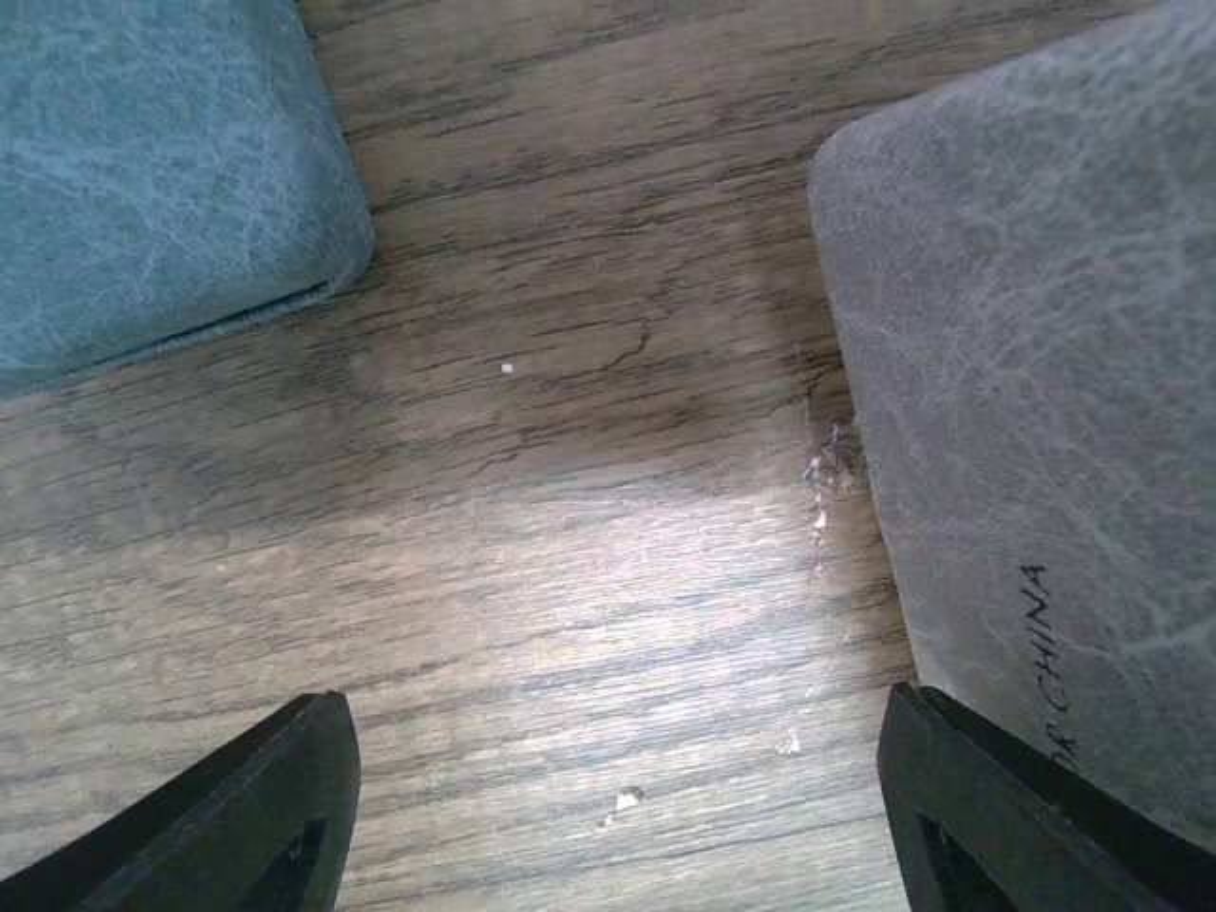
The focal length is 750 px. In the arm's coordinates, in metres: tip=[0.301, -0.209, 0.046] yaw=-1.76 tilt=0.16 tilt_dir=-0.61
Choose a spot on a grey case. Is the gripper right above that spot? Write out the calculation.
Grey case: pixel (1015, 219)
Going straight down, the gripper lands at: (604, 597)
Offset right in the picture ≈ 0.037 m
Offset up in the picture ≈ 0.062 m
Picture right, in the arm's axes = (cos(yaw), sin(yaw)) = (cos(-1.76), sin(-1.76)) = (-0.188, -0.982)
Picture up, in the arm's axes = (-sin(yaw), cos(yaw)) = (0.982, -0.188)
Move = offset right × picture right + offset up × picture up = 0.037 × (-0.188, -0.982) + 0.062 × (0.982, -0.188) = (0.054, -0.048) m
New position = tip + move = (0.301, -0.209) + (0.054, -0.048) = (0.355, -0.257) m
Length of the move = √(0.054² + (-0.048)²) = 0.072 m
Lined up (within 0.02 m)? 0.072 ≥ 0.02, so no
